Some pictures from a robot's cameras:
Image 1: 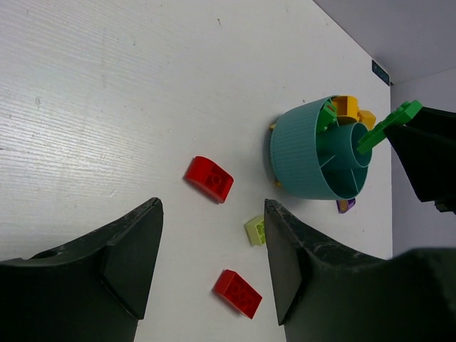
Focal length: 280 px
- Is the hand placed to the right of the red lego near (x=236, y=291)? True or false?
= False
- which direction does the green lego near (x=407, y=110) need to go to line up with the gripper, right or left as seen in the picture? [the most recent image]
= left
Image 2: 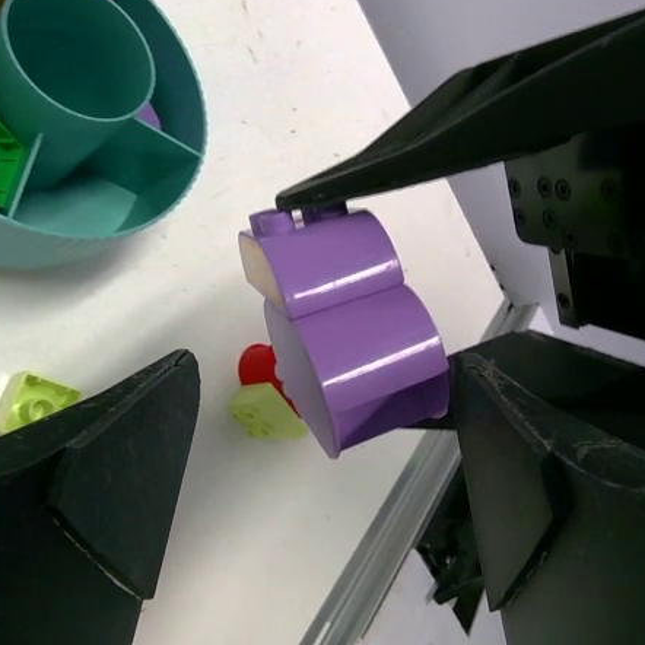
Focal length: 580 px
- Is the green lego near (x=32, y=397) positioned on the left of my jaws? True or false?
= True
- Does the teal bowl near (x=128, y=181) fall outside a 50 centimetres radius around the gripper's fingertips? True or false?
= False
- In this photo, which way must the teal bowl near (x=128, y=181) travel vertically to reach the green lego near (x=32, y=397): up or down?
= down
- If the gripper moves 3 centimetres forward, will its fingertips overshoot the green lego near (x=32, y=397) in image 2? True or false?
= False
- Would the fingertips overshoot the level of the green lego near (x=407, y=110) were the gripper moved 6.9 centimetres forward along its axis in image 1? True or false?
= False
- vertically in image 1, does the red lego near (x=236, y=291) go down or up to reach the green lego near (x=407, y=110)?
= up
